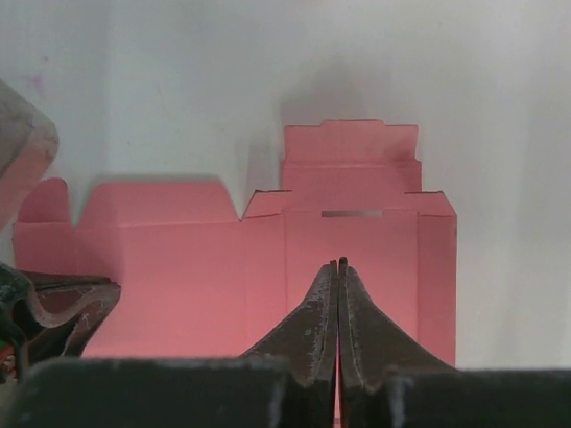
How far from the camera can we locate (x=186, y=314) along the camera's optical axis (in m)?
0.245

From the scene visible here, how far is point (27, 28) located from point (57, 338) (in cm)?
13.9

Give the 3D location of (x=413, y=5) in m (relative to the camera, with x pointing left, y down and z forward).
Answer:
(-0.084, -0.135, 0.286)

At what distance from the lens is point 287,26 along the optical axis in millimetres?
258

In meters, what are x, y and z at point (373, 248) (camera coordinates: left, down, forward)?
(-0.055, 0.022, 0.275)

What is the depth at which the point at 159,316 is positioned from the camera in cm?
24.0

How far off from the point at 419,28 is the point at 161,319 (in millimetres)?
237

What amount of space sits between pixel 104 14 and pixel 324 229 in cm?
15.5

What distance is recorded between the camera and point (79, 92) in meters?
0.225

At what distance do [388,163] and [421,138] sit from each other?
1.26 inches

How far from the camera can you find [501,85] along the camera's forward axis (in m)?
0.312

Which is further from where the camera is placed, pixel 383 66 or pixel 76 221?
pixel 383 66

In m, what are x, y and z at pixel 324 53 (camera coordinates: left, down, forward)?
(-0.023, -0.094, 0.266)

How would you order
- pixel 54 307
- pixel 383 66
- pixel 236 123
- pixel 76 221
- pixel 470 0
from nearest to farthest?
pixel 54 307, pixel 76 221, pixel 236 123, pixel 383 66, pixel 470 0

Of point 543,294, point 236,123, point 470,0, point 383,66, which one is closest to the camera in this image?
point 236,123

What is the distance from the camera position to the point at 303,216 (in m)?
0.263

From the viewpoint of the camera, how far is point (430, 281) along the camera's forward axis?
28.9cm

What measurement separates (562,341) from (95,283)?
348 millimetres

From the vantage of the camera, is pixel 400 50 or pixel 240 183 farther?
pixel 400 50

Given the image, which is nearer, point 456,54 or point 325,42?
point 325,42

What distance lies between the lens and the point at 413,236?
0.928 feet

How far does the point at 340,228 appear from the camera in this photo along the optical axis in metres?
0.269

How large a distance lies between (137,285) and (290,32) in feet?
0.526
